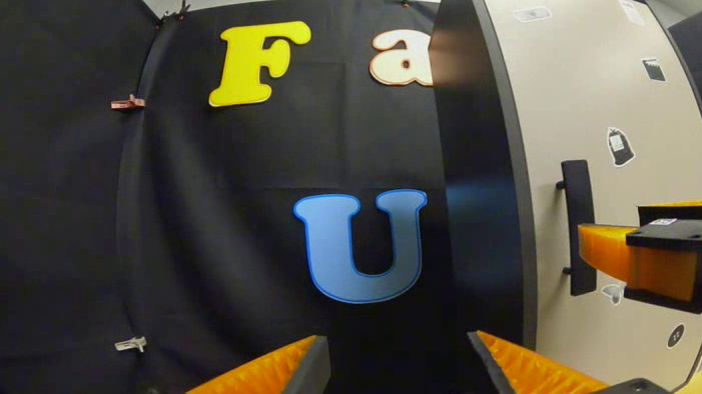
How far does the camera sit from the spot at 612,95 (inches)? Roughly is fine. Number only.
11

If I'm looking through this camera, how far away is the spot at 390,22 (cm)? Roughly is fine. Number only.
90

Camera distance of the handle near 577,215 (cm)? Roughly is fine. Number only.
25

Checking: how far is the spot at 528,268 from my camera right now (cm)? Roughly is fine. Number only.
28

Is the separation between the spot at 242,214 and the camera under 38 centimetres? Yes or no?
No.

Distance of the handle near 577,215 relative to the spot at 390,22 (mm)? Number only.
943

